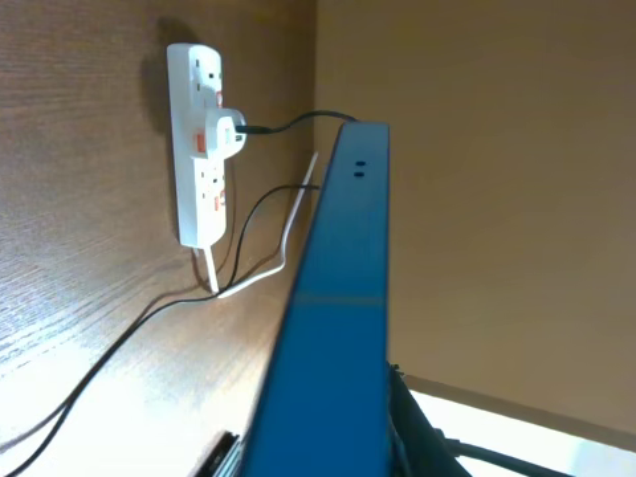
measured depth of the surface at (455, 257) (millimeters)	786
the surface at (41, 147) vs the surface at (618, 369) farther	surface at (618, 369)
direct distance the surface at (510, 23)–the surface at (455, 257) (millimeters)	400
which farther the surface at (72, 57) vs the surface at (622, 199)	surface at (622, 199)
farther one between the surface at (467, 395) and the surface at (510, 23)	surface at (467, 395)
